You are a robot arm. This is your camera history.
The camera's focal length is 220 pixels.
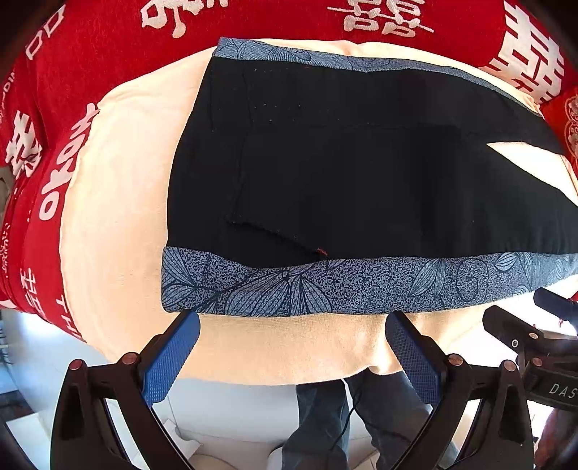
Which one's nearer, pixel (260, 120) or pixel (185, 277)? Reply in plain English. Of the two, pixel (260, 120) and pixel (185, 277), the one nearest the camera is pixel (185, 277).
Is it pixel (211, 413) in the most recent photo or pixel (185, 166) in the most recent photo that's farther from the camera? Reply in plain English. Of pixel (211, 413) in the most recent photo and pixel (185, 166) in the most recent photo, the more distant from the viewpoint is pixel (211, 413) in the most recent photo.
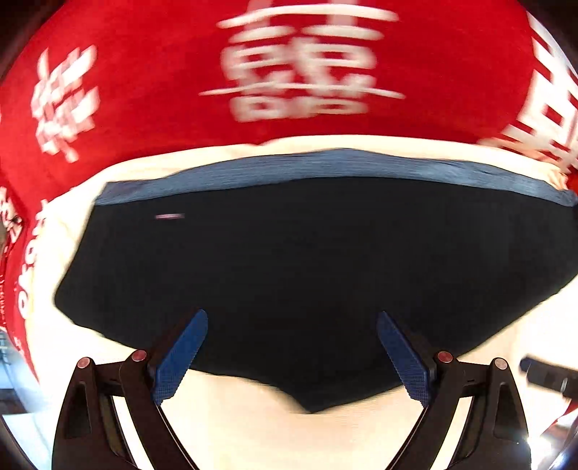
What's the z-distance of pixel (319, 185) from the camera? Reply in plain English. In camera coordinates, pixel (319, 185) has a depth of 22.5cm.
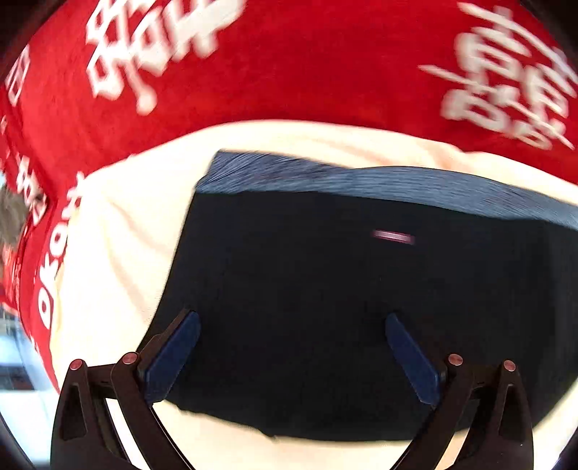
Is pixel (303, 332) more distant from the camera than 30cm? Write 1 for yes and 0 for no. 0
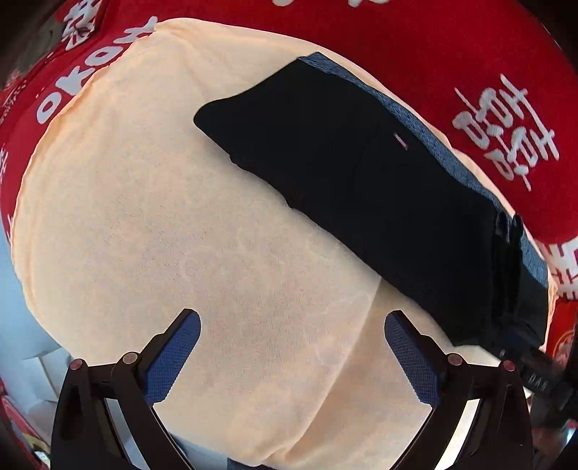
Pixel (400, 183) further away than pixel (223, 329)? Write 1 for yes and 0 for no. 1
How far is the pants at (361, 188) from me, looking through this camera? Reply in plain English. The depth at the pants at (361, 188) is 17.6cm.
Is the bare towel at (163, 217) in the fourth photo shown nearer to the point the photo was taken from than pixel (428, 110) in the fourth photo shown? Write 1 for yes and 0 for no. 1
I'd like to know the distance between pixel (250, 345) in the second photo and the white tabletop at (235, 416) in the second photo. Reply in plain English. Taking depth into account, pixel (250, 345) in the second photo and the white tabletop at (235, 416) in the second photo are 8.0cm apart.
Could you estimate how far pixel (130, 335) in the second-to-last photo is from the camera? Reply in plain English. The depth of pixel (130, 335) in the second-to-last photo is 18.5cm.
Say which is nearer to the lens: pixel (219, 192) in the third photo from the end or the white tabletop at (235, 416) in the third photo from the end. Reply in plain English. Looking at pixel (219, 192) in the third photo from the end and the white tabletop at (235, 416) in the third photo from the end, what sits nearer the lens is the white tabletop at (235, 416) in the third photo from the end.
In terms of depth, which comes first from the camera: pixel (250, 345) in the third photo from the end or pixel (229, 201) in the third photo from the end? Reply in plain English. The nearer to the camera, of pixel (250, 345) in the third photo from the end and pixel (229, 201) in the third photo from the end, is pixel (250, 345) in the third photo from the end.
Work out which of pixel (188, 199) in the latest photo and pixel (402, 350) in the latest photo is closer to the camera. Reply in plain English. Of pixel (188, 199) in the latest photo and pixel (402, 350) in the latest photo, the shallower in depth is pixel (402, 350) in the latest photo.
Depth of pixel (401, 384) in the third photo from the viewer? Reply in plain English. The estimated depth of pixel (401, 384) in the third photo from the camera is 10.9cm.
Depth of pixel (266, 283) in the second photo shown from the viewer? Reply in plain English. Seen from the camera, pixel (266, 283) in the second photo shown lies at a depth of 20.4cm.
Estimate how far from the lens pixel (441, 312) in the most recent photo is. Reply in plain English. The distance from the camera to pixel (441, 312) in the most recent photo is 18.1cm.
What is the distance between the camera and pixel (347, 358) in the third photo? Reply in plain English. The camera's distance to pixel (347, 358) in the third photo comes out to 12.9cm.
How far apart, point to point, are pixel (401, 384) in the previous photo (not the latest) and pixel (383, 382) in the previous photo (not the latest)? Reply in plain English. The vector from pixel (401, 384) in the previous photo (not the latest) to pixel (383, 382) in the previous photo (not the latest) has a length of 1.3cm.
